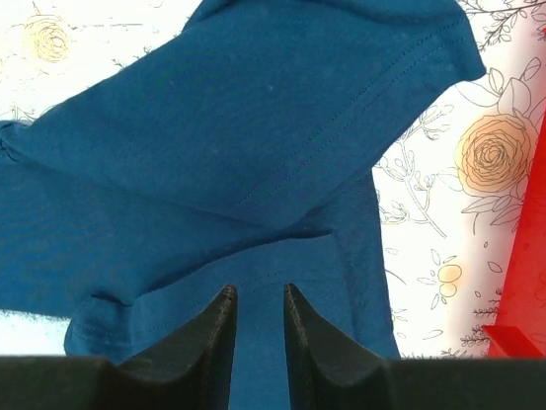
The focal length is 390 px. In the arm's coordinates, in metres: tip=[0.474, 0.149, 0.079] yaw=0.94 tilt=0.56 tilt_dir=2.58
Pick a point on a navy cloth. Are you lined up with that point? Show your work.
Navy cloth: at (208, 168)
Spot straight below the gripper: (265, 247)
Offset right in the picture: about -0.024 m
Offset up in the picture: about 0.042 m
Picture right, in the arm's axes = (cos(yaw), sin(yaw)) = (cos(0.94), sin(0.94)) = (0.590, 0.808)
Picture up, in the arm's axes = (-sin(yaw), cos(yaw)) = (-0.808, 0.590)
Move = offset right * picture right + offset up * picture up = -0.024 * (0.590, 0.808) + 0.042 * (-0.808, 0.590) = (-0.048, 0.005) m
New position = tip + move = (0.474, 0.149) + (-0.048, 0.005) = (0.426, 0.154) m
Length of the move = sqrt((-0.048)^2 + 0.005^2) = 0.048 m
Lined up (within 0.02 m)? 0.048 >= 0.02, so no
